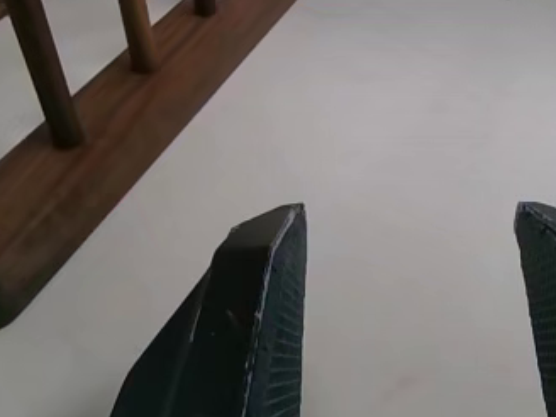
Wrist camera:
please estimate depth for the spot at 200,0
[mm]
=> 235mm
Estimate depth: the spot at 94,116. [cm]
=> 19.9cm
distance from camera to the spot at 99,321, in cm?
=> 17.3cm
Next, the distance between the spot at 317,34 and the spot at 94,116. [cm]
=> 10.1cm
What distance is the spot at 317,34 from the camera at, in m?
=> 0.261m
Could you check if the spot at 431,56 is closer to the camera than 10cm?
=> no
